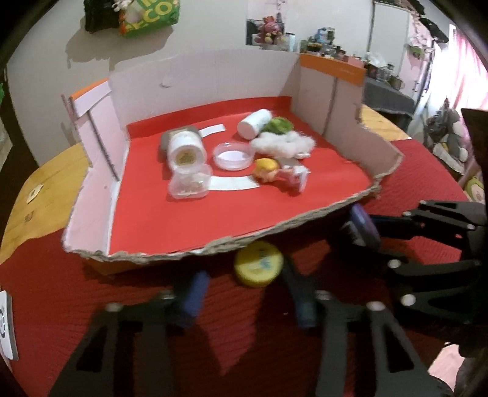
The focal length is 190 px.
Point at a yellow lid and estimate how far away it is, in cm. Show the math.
Location: (258, 264)
Edge pixels: (239, 279), (277, 248)
Apparent size = sqrt((277 - 239)**2 + (279 - 248)**2) = 49 px
Real size ~ 3.1 cm
Depth = focal length * real size / apparent size = 190 * 3.1 / 49 = 12.0 cm
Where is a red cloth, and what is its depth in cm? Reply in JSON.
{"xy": [246, 346], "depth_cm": 9.0}
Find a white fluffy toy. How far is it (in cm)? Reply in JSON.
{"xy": [288, 145], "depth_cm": 17.4}
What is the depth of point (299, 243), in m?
0.133
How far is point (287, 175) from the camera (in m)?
0.152
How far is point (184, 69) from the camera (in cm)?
18.1
